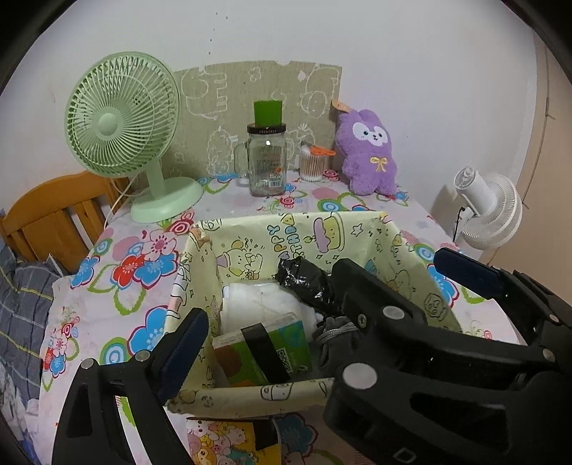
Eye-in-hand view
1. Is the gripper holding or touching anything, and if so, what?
Nothing that can be clearly seen
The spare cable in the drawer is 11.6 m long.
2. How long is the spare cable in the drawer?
The spare cable in the drawer is 11.6 m long.
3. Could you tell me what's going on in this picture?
A black gripper reaches over an open patterned box of assorted items on a table with a floral cover, with two fans, a jar and a purple plush toy around it.
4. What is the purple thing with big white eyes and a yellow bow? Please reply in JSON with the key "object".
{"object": "plush toy"}
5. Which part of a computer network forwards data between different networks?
A router
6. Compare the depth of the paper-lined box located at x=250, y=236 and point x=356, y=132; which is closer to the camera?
The paper-lined box located at x=250, y=236
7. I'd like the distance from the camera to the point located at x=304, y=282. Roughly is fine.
Roughly 202 millimetres
